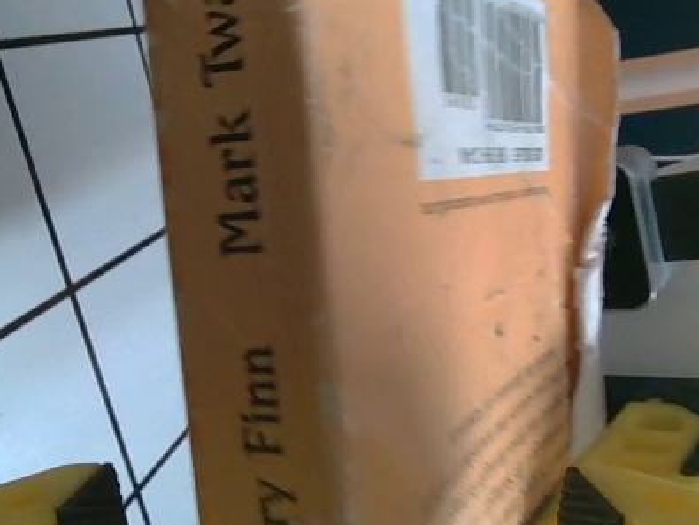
Query: Tell me whether point [381, 184] is closer to the camera than point [514, 306]. (Y/N)
Result: Y.
Query: If you measured straight from point [298, 313] to point [50, 112] with a ruler, what would you get in centimetres?
Result: 25.7
Query: Measure how far point [206, 398] and point [514, 306] are from each other. I need it in centimetres.
Result: 5.5
Query: How far from the camera would you say point [498, 281] is in centimetres?
Result: 10.1
Query: Find the depth of point [50, 112]. I need it in centimetres.
Result: 28.2
